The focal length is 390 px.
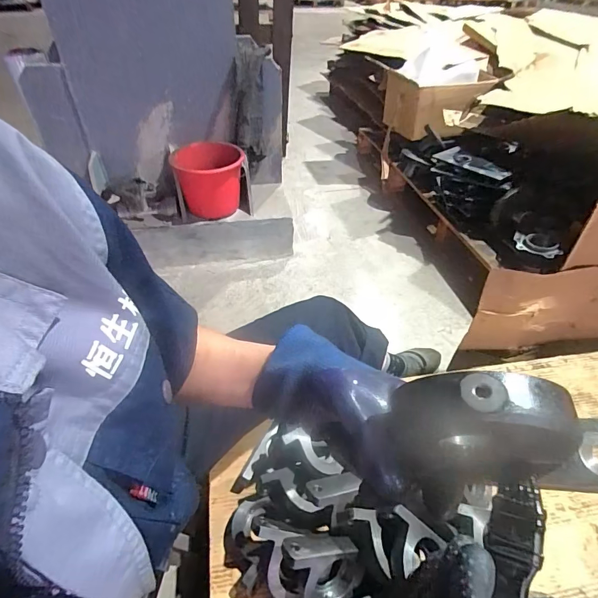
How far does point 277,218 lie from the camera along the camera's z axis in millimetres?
1296

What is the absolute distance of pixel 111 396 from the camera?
0.724ft

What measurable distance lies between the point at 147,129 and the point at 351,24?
6.108 ft

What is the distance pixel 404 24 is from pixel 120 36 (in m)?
1.708

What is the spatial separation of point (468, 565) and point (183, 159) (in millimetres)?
1217

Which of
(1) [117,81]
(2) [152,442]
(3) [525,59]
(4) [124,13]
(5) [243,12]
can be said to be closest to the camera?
(2) [152,442]

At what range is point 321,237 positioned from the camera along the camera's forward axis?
58.57 inches

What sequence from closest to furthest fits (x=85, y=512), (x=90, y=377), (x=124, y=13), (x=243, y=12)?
(x=85, y=512)
(x=90, y=377)
(x=124, y=13)
(x=243, y=12)

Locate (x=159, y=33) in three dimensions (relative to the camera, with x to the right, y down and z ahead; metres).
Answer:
(-0.394, -0.753, 1.112)

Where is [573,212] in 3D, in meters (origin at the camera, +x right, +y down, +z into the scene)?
(0.765, -0.241, 1.093)

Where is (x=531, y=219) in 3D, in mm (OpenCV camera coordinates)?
(687, -235, 1160)

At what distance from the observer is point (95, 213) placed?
8.46 inches

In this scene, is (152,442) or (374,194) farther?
(374,194)

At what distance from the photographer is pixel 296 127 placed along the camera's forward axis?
91.93 inches

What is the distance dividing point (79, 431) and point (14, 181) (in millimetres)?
130

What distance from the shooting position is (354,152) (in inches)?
82.79

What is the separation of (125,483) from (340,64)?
2733mm

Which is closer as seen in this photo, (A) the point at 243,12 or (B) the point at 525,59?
(A) the point at 243,12

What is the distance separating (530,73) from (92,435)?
1888 millimetres

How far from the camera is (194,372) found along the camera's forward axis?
35.7 centimetres

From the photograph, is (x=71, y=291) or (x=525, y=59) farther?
(x=525, y=59)

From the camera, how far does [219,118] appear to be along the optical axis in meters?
1.244

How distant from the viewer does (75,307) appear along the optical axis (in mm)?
203
